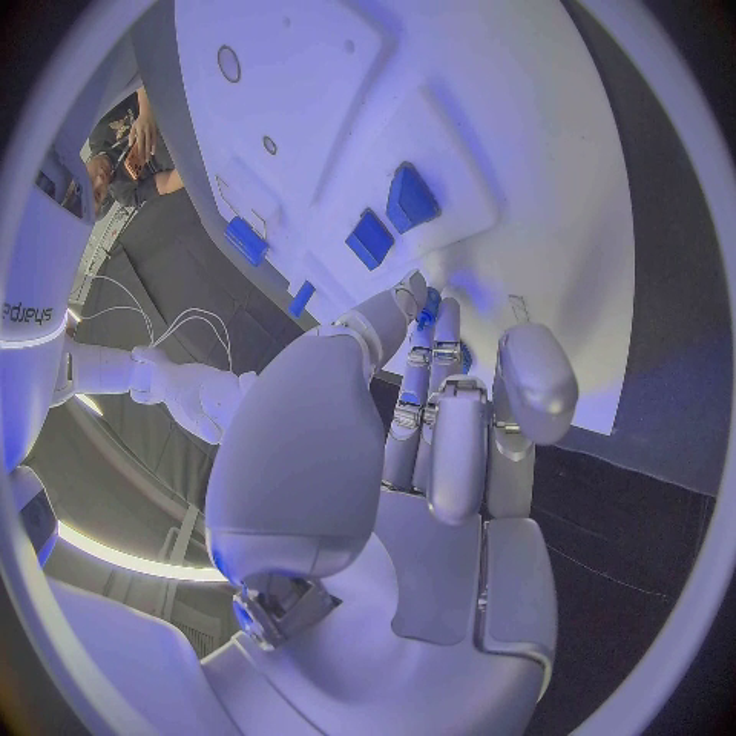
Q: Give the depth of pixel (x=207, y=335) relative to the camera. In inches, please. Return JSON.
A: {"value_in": 39.5}
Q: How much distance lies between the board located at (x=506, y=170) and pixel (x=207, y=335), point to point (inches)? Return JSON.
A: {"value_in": 54.9}
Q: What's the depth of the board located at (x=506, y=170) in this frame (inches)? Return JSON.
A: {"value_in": 2.0}
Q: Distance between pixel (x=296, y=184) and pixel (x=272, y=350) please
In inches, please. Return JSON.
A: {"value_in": 46.6}
